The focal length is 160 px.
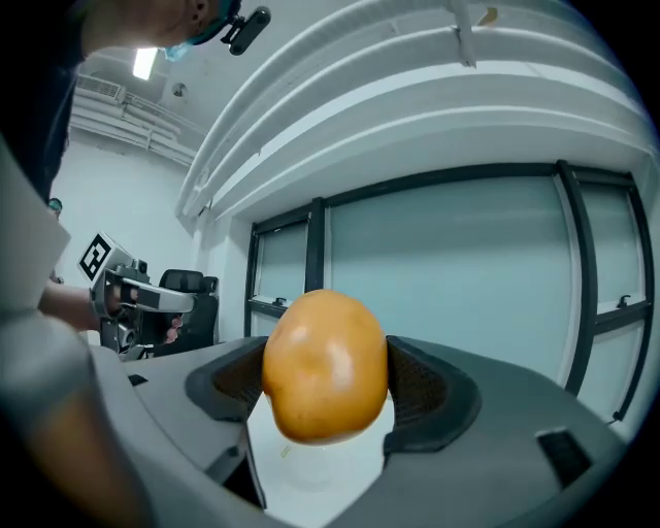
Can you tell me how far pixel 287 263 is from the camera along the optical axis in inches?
55.39

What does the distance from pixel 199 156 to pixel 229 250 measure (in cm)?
93.6

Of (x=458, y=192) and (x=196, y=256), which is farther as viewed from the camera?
(x=196, y=256)

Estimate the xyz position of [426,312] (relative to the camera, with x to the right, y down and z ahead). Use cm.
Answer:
(54.3, 28.6, 74.2)

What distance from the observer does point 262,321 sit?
1.539m

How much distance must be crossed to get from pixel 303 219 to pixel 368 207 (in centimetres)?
53.9

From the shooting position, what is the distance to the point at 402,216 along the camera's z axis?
88.5 cm

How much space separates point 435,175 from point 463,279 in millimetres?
611

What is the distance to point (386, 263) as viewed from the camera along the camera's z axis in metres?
0.912

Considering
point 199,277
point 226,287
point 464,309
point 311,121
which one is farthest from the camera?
point 226,287

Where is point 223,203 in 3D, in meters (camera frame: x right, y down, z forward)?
(-1.252, -0.689, 1.624)

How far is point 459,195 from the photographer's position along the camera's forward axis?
0.697m

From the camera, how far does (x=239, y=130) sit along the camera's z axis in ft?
5.222

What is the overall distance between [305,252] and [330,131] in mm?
890

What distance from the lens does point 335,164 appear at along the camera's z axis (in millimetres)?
794

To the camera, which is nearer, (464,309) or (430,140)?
(430,140)

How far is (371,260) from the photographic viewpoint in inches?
38.14

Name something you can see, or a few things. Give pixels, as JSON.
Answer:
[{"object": "plate", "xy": [312, 473]}, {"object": "food", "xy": [324, 364]}]
